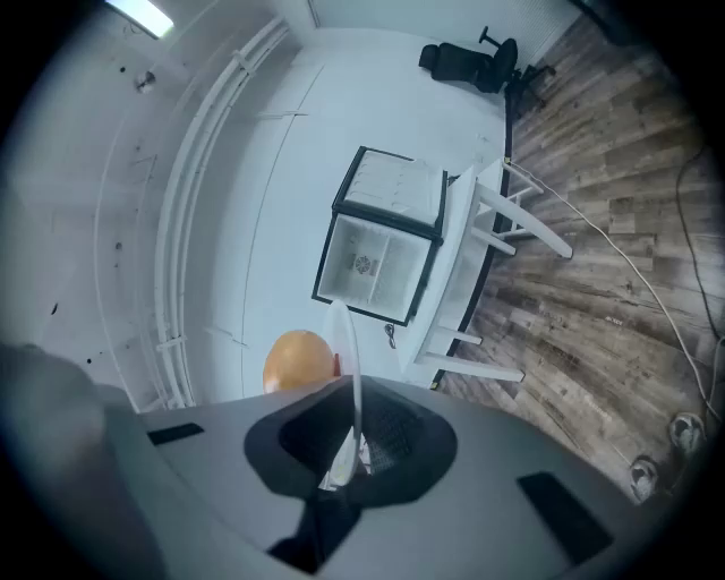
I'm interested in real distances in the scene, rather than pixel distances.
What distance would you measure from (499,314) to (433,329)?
818 mm

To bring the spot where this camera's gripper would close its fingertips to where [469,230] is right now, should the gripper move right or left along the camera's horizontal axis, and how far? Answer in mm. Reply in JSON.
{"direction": "right", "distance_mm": 421}

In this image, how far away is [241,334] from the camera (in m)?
1.651

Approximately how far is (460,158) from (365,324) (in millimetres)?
1700

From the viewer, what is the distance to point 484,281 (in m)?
1.289

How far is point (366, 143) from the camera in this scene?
122.1 cm

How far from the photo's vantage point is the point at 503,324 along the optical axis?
3.185 feet

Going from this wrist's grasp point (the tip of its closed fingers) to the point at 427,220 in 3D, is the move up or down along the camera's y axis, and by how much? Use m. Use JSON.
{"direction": "up", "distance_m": 0.336}

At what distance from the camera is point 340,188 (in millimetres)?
666

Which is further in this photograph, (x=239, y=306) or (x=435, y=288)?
(x=239, y=306)

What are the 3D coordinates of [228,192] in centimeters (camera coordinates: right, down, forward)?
(-136.2, -103.2, 137.5)

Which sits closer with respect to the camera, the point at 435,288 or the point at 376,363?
the point at 435,288

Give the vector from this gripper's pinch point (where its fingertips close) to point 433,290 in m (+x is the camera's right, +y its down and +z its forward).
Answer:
(0.296, -0.056, 0.538)

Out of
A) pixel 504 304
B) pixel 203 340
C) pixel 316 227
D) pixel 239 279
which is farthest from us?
pixel 203 340

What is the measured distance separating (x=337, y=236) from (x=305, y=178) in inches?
39.60

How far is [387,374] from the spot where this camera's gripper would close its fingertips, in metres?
1.530

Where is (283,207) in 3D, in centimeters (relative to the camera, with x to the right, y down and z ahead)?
(-68.0, -74.9, 137.7)

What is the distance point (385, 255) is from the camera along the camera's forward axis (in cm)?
90.8

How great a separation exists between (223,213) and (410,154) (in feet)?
6.222

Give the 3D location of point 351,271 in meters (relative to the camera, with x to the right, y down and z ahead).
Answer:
(-0.045, -0.112, 0.945)

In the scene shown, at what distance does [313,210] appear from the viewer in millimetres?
1360

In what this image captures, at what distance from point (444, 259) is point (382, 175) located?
0.472 m

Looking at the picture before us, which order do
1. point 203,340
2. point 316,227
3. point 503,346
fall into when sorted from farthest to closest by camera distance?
point 203,340, point 316,227, point 503,346

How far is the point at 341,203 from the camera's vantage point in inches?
25.35

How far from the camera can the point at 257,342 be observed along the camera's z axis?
1.651m

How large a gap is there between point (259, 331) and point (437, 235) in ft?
5.880

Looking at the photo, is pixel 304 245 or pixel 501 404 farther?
pixel 304 245
